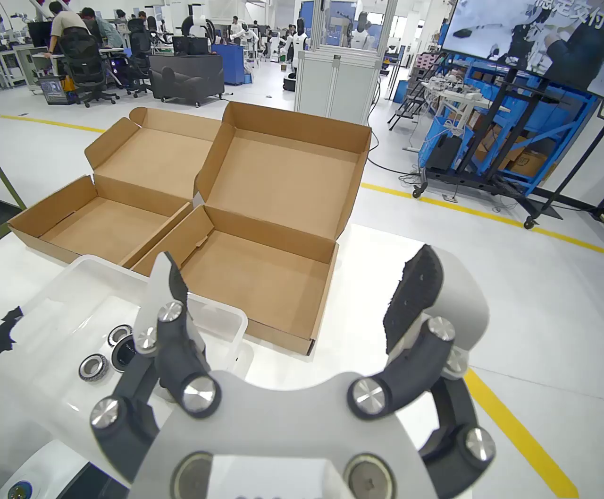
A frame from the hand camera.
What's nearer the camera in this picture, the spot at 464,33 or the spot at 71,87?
Going with the spot at 464,33.

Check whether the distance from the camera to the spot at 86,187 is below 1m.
yes

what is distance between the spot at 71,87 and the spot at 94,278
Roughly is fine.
About 3.9m apart.

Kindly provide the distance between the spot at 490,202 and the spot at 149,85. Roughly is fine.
4.5m or so.

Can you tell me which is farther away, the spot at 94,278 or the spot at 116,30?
the spot at 116,30

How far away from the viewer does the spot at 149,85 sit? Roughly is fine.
3.1m or so.

